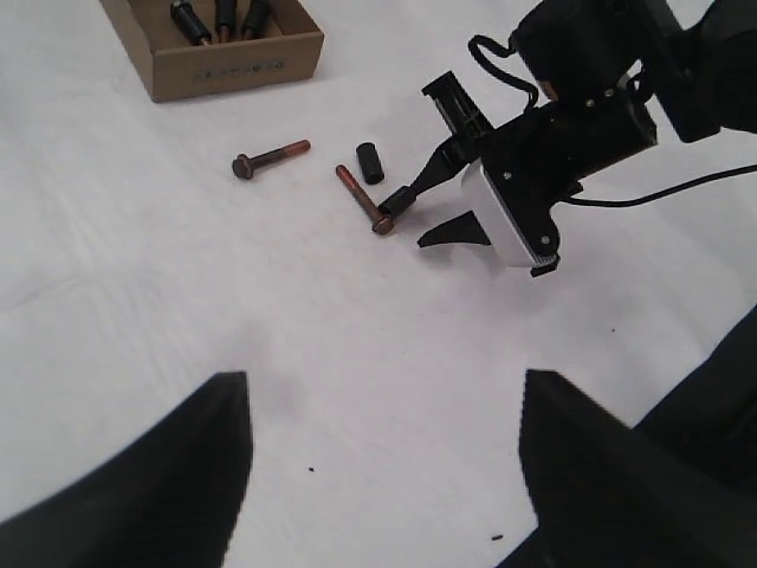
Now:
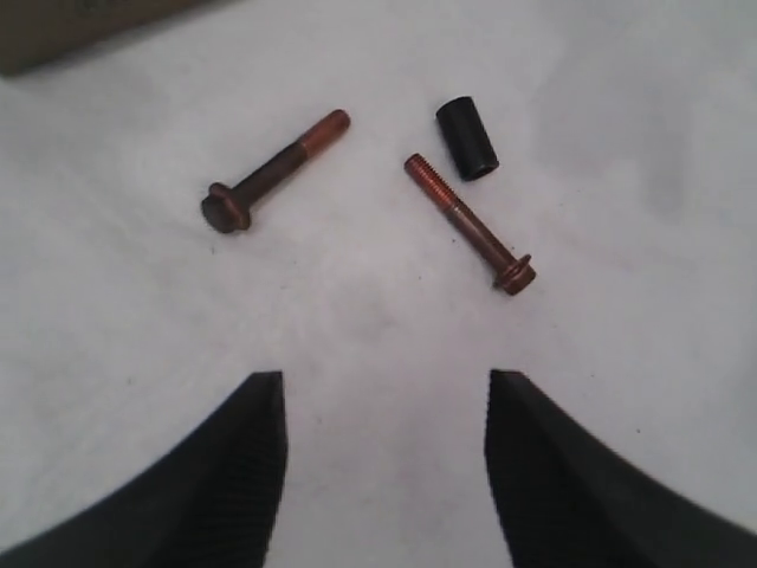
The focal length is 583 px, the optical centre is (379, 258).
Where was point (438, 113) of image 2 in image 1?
[356, 149]
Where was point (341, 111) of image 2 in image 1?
[306, 140]
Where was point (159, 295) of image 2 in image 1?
[206, 197]
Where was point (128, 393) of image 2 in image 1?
[185, 230]
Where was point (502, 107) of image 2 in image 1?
[393, 157]
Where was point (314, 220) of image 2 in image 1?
[285, 184]
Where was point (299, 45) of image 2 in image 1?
[293, 114]
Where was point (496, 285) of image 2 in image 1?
[373, 229]
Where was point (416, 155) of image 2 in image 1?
[341, 165]
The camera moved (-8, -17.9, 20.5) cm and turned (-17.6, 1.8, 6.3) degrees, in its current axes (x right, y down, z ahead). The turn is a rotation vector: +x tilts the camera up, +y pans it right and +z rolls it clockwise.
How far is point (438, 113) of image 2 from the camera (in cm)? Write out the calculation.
Same point in image 1: (356, 149)
Lens distortion: small
Without the rotation = (356, 149) rotated by (17.6, -1.8, -6.3) degrees = (310, -50)
Disparity in y = -50 - 113 = -163 px
Pixels from centre = -50 - 258 = -308 px
Depth = (focal length × move down - pixels from centre × move ahead) / disparity = (583 × (-17.9) - (-308) × 20.5) / (-163) = (-10435.7 - (-6314)) / (-163) = -4121.7 / (-163) = 25.3 cm
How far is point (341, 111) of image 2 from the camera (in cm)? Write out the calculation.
Same point in image 1: (306, 140)
Lens distortion: small
Without the rotation = (306, 140) rotated by (17.6, -1.8, -6.3) degrees = (253, -55)
Disparity in y = -55 - 111 = -166 px
Pixels from centre = -55 - 258 = -313 px
Depth = (focal length × move down - pixels from centre × move ahead) / disparity = (583 × (-17.9) - (-313) × 20.5) / (-166) = (-10435.7 - (-6416.5)) / (-166) = -4019.2 / (-166) = 24.2 cm
